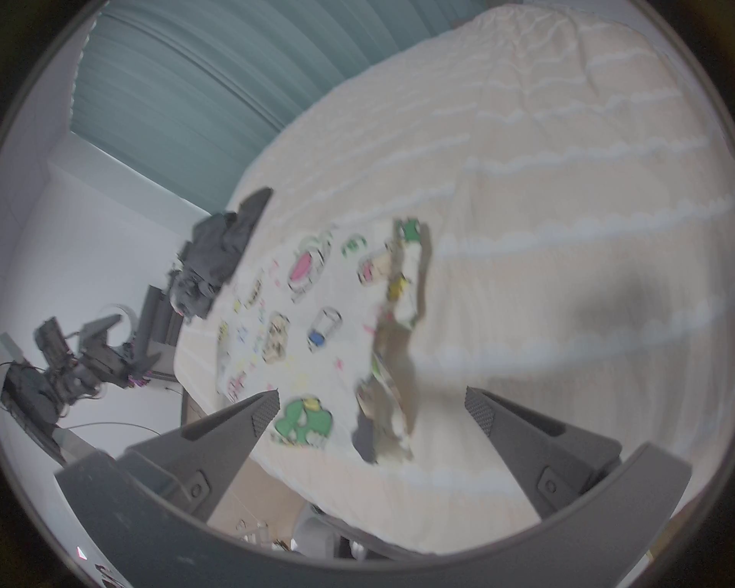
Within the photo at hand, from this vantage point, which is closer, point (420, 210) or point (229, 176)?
point (420, 210)

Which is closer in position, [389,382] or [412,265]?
[389,382]

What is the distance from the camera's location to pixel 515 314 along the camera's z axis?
0.11m

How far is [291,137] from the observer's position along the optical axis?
26.99 inches

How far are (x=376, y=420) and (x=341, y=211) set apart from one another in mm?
233

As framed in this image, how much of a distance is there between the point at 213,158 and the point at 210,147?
0.13 m

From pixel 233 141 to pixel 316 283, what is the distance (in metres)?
2.05

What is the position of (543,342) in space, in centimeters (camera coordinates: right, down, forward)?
(10.6, 2.9, 9.3)

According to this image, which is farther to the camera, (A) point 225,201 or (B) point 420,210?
(A) point 225,201

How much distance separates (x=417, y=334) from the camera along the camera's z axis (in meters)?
0.14

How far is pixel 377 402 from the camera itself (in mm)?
119

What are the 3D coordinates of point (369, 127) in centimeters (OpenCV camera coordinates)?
(0.6, -30.6, 29.7)

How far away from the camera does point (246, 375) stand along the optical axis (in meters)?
0.18

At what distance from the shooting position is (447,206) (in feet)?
0.53

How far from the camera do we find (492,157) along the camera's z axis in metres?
0.14

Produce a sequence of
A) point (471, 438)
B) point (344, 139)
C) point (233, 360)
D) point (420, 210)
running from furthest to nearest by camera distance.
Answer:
point (344, 139) > point (233, 360) > point (420, 210) > point (471, 438)

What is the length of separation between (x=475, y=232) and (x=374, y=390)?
135mm

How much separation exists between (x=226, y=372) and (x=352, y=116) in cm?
57.0

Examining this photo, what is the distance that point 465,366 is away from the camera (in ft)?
0.38

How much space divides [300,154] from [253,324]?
499 millimetres

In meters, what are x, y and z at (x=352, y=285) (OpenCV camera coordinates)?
(-0.011, -0.007, 0.154)

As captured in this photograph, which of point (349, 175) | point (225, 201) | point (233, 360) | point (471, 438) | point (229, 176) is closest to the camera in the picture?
point (471, 438)

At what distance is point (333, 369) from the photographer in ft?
0.46
